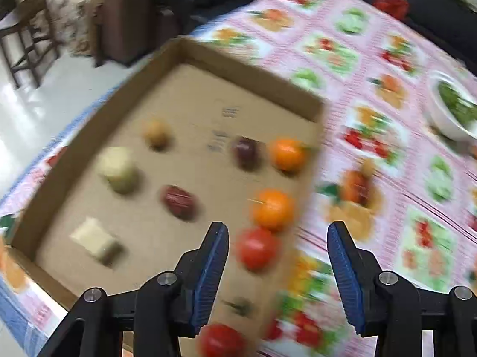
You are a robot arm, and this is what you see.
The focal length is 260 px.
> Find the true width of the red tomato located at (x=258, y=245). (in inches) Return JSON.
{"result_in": 1.3}
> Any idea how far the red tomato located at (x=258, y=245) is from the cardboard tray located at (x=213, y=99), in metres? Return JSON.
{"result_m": 0.179}
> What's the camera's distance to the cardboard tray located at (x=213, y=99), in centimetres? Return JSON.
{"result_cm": 29.4}
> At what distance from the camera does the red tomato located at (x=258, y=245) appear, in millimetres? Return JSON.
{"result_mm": 196}
